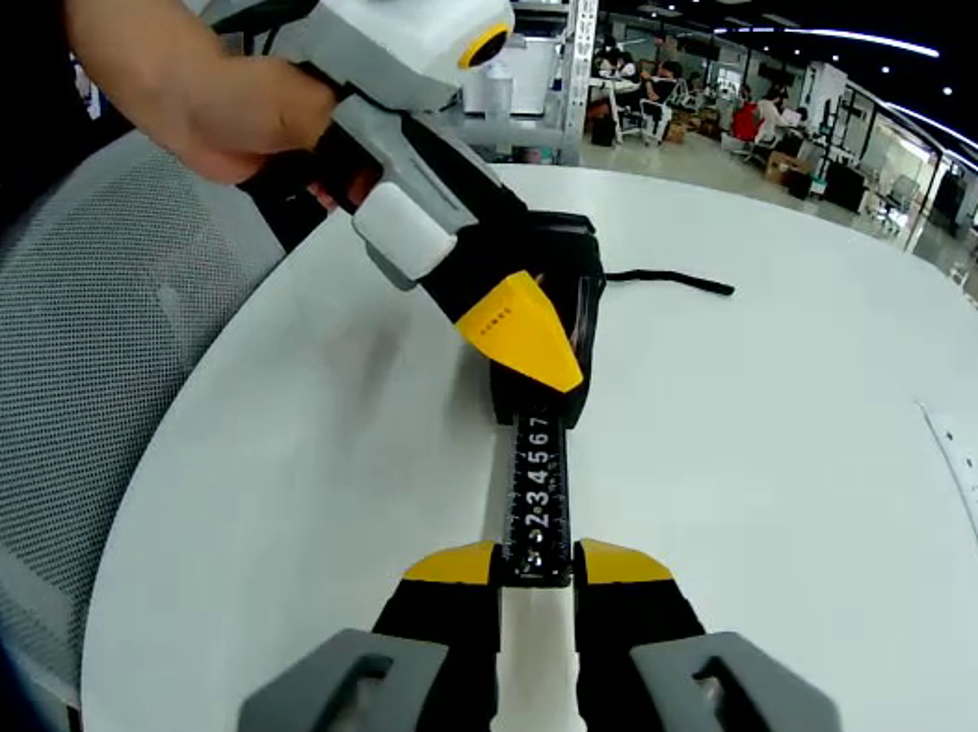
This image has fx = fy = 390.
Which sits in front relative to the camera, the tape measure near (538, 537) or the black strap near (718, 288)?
tape measure
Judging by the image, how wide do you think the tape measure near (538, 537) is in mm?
20
